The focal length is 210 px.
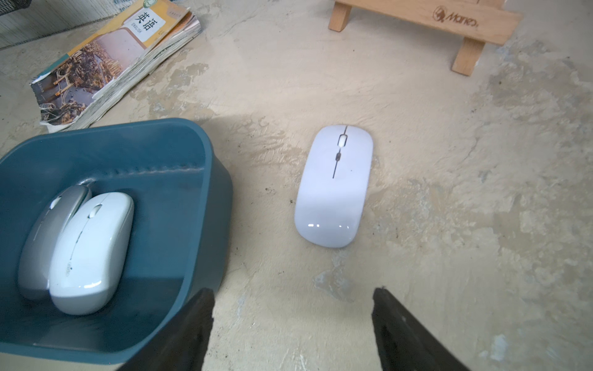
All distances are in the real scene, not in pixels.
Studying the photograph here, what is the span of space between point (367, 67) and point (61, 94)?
18.40 inches

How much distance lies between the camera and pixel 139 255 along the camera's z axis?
216mm

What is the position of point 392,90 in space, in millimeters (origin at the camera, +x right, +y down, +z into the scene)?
(110, -96, 231)

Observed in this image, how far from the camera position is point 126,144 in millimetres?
211

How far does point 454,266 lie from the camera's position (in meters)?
0.163

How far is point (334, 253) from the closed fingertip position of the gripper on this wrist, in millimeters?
95

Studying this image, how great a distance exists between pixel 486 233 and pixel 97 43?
1.971 feet

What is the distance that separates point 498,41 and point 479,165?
96mm

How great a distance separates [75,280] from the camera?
186 millimetres

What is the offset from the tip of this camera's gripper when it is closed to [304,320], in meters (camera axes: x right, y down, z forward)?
(0.008, 0.052, 0.074)

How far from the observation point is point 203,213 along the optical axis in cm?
14.5

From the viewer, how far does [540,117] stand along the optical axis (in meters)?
0.190

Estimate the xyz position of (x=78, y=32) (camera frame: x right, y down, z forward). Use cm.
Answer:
(-43.7, -28.6, 42.3)

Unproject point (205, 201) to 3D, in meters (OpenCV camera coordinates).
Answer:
(-0.062, 0.011, 0.148)

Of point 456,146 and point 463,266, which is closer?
point 463,266

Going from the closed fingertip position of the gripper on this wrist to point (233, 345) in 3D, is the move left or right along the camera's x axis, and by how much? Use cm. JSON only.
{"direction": "left", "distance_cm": 5.0}

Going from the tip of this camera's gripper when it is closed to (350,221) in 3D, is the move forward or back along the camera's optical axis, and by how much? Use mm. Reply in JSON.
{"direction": "forward", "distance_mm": 75}

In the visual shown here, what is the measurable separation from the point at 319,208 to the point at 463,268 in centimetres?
11.8

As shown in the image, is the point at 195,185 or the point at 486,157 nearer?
the point at 486,157

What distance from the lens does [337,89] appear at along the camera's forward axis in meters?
0.245

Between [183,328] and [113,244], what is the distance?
0.189 meters

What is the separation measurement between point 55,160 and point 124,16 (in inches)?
11.92

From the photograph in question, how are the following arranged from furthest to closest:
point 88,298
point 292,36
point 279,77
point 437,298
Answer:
point 292,36 → point 279,77 → point 88,298 → point 437,298

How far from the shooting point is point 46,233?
0.706 feet

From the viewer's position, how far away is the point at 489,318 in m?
0.148

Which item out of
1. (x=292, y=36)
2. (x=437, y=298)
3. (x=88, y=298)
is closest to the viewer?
(x=437, y=298)

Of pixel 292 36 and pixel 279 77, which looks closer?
pixel 279 77
